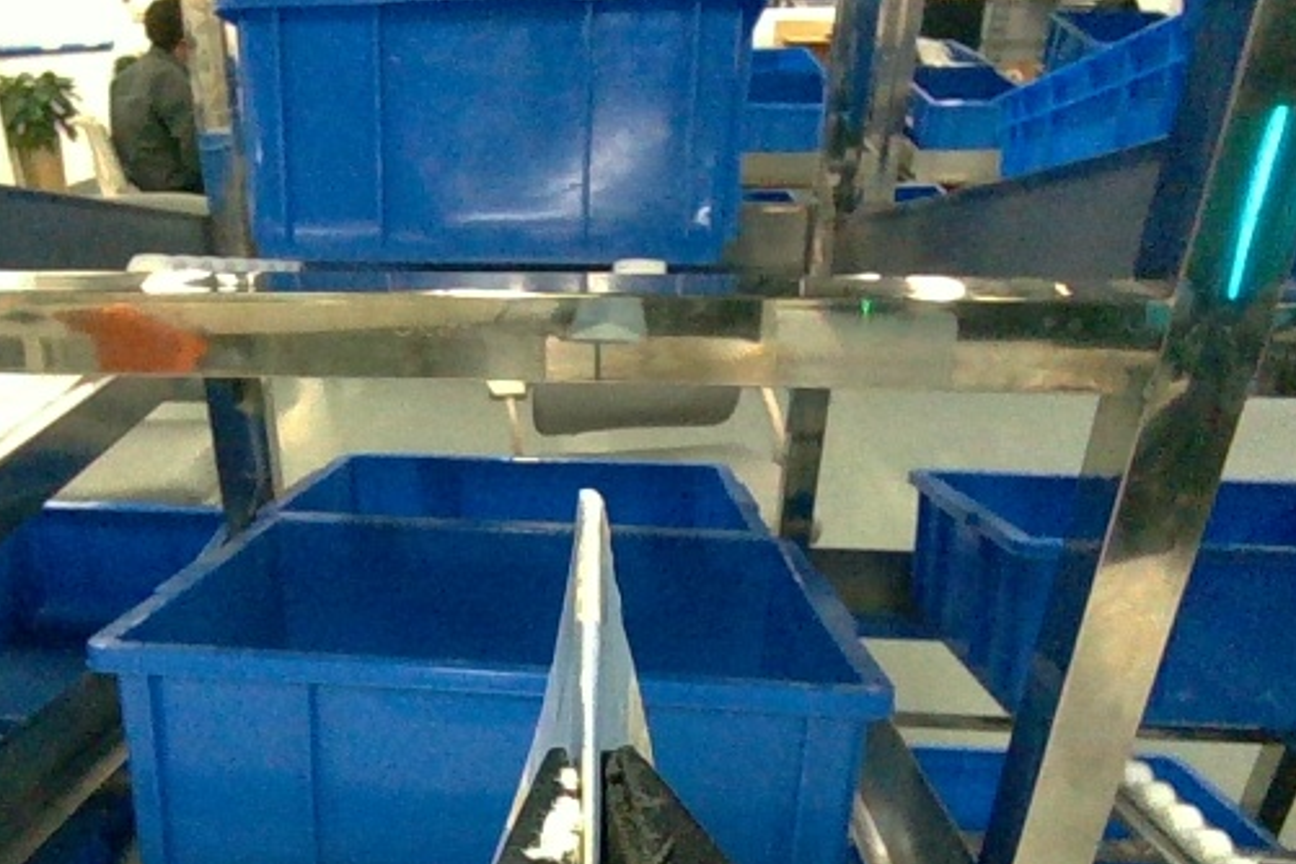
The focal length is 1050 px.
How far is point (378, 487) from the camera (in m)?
1.215
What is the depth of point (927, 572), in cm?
112.2
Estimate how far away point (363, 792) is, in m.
0.631
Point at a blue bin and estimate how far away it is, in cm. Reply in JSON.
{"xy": [539, 117], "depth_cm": 66.1}
